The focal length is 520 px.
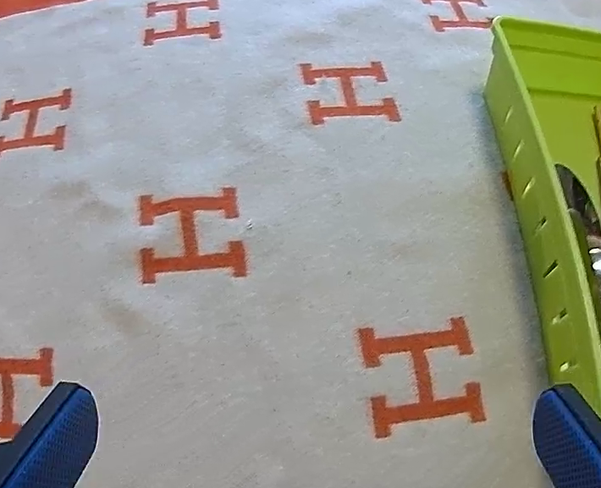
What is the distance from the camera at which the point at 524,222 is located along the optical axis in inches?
8.79

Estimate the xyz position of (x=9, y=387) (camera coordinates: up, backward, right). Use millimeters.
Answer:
(-62, -193, -125)

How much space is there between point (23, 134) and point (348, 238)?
0.184 metres

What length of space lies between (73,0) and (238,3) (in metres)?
0.119

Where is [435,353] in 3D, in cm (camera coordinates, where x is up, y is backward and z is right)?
(-4.5, -20.4, 5.5)

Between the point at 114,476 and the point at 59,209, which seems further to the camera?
the point at 59,209

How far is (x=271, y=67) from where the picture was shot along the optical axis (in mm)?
272

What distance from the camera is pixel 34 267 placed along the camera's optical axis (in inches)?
8.57

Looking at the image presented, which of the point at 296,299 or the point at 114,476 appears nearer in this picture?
the point at 114,476

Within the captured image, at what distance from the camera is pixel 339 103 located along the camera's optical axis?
0.857 feet

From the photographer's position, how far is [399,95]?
265 millimetres

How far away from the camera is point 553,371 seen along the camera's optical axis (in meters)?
0.193

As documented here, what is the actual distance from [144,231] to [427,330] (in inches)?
5.14

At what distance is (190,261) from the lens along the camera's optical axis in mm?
221

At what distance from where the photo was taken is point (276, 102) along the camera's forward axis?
0.261 metres

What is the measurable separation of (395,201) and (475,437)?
0.362 ft

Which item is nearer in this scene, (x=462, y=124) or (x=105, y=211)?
(x=105, y=211)
